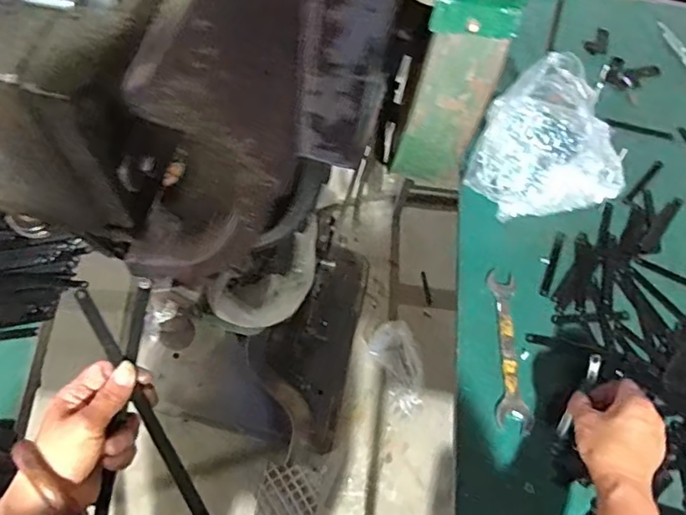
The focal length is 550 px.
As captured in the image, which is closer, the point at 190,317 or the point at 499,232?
the point at 190,317

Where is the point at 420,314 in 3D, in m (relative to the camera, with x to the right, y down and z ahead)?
(0.230, 0.171, 1.669)

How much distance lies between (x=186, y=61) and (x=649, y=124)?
926mm

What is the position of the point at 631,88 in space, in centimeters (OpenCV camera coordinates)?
(46.0, -27.1, 91.7)

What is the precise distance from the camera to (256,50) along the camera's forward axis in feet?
0.450

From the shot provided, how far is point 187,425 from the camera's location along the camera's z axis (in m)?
1.375

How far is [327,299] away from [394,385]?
31.7 cm

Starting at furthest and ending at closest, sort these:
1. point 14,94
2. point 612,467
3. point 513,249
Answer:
point 513,249
point 612,467
point 14,94

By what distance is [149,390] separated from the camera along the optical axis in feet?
1.510

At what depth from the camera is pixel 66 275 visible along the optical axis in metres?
0.757

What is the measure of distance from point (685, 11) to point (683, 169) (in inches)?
14.24

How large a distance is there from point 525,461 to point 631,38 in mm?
719

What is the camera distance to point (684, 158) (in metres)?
0.865

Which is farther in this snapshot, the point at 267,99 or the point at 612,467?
the point at 612,467

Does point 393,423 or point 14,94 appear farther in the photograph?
point 393,423

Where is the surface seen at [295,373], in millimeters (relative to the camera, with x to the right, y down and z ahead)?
(-119, 287, 1362)

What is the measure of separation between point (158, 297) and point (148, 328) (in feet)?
0.101

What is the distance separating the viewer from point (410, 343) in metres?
1.555

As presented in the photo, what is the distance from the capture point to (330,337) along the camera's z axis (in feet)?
4.593

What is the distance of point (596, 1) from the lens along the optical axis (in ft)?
3.215

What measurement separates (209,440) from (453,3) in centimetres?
121.4

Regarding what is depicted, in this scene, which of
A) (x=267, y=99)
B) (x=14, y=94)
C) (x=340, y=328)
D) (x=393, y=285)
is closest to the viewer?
(x=267, y=99)

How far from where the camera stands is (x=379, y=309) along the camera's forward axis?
164.7 cm
